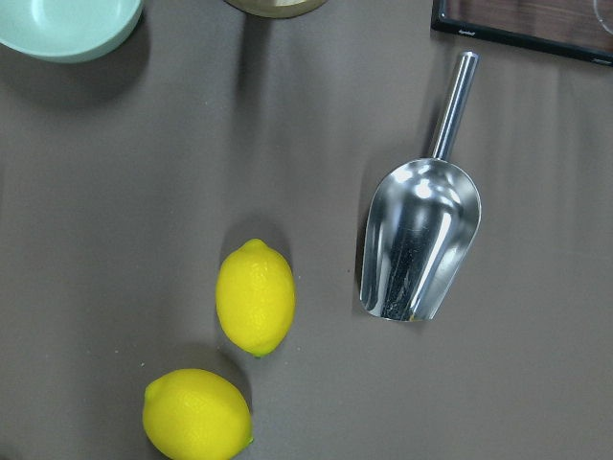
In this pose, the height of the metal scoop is 5.5 centimeters.
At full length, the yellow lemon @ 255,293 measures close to 9.2 centimeters.
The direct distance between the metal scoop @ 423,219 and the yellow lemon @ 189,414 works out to 24.6 centimeters.
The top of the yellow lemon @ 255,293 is 6.2 centimeters above the tabletop.
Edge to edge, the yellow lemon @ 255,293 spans 6.1 centimeters.
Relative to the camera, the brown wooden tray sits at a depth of 44.0 centimeters.
